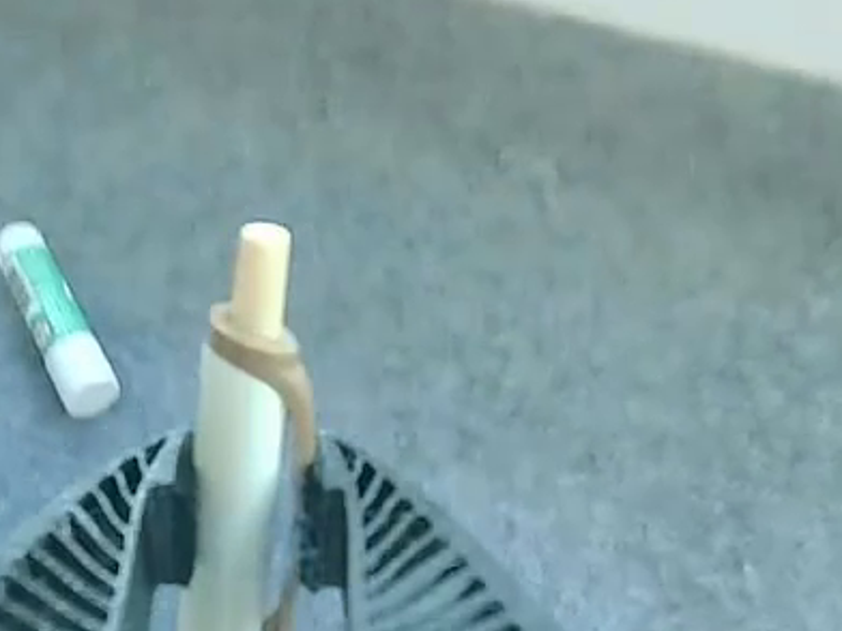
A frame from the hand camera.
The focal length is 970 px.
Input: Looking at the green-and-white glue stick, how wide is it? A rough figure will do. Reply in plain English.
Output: Approximately 2 centimetres.
